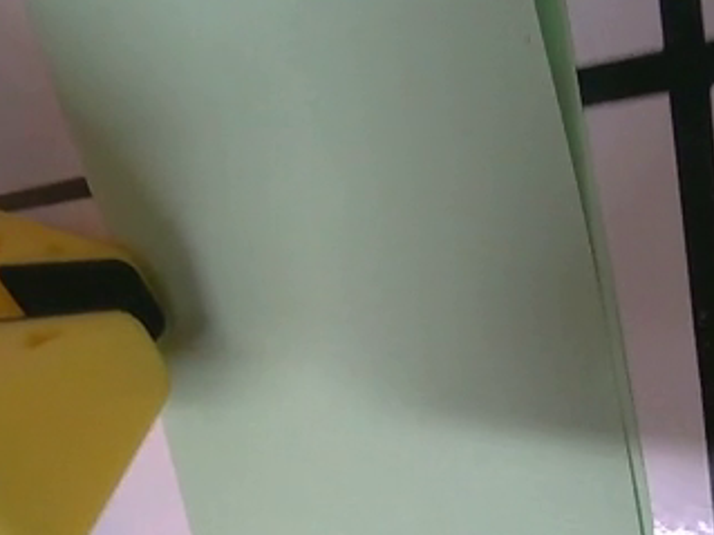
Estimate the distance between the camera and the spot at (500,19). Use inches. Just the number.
3.7
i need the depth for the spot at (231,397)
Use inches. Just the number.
5.8
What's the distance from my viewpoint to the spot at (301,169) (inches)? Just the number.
4.8
